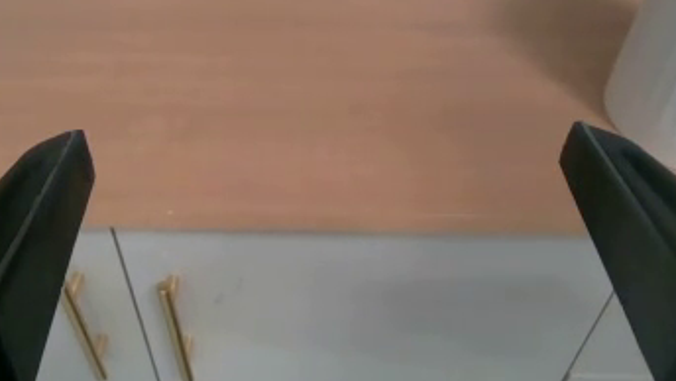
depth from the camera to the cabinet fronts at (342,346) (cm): 60.2
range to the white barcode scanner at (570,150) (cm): Not in frame.
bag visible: NO.
